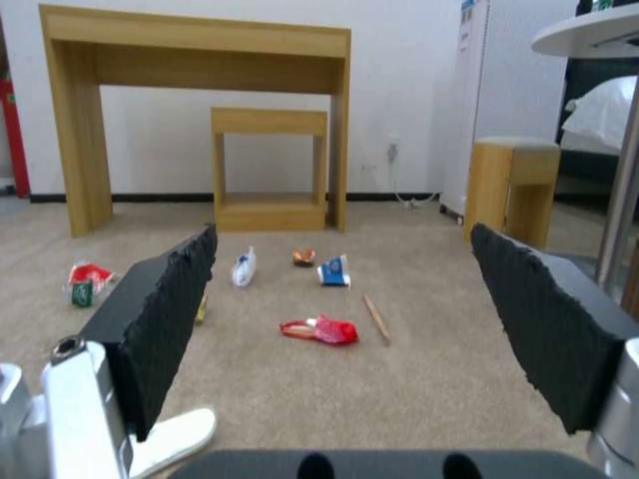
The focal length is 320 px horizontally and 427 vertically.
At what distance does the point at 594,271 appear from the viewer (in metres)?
1.301

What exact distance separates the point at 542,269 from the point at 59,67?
1864mm

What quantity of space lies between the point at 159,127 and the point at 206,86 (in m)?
0.488

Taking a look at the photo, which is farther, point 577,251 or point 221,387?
point 577,251

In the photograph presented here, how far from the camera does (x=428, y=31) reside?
7.200 ft

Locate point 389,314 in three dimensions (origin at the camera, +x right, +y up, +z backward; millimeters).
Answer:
(223, -183, -1032)

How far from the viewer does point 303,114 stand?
1.608 m

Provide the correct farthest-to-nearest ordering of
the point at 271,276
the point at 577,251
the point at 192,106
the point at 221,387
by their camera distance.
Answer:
the point at 192,106 → the point at 577,251 → the point at 271,276 → the point at 221,387

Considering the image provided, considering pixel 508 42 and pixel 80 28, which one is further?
pixel 508 42

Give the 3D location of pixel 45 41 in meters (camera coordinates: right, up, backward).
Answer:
(-1.166, 0.628, -1.330)

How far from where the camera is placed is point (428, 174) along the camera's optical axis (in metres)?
2.393

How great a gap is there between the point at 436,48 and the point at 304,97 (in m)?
0.965

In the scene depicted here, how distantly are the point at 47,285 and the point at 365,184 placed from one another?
1833 mm

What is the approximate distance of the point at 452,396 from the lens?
2.418ft

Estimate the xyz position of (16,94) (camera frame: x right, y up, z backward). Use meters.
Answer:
(-1.805, 0.647, -1.866)

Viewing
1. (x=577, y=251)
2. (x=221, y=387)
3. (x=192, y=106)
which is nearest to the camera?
(x=221, y=387)

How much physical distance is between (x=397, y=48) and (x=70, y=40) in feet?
6.048

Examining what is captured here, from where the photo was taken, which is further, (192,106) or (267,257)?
(192,106)

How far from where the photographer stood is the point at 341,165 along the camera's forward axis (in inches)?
64.34

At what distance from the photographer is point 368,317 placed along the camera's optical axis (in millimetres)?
1012

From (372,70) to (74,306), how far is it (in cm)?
194.6

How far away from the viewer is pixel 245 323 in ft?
3.135

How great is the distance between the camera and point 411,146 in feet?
7.645
